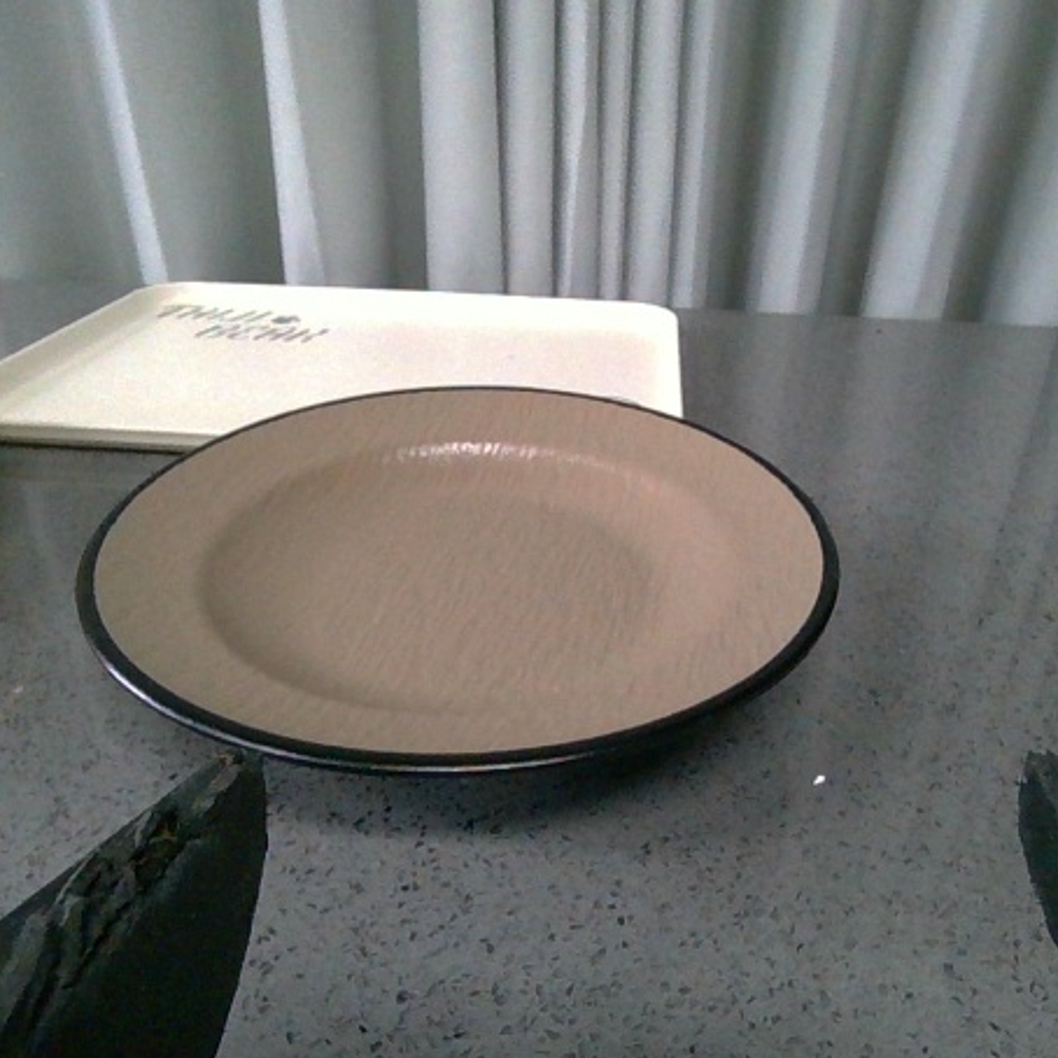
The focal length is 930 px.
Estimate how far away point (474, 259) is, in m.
0.69
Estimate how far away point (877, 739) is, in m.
0.28
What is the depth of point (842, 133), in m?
0.64
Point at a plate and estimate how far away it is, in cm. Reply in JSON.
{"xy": [425, 581], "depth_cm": 30.9}
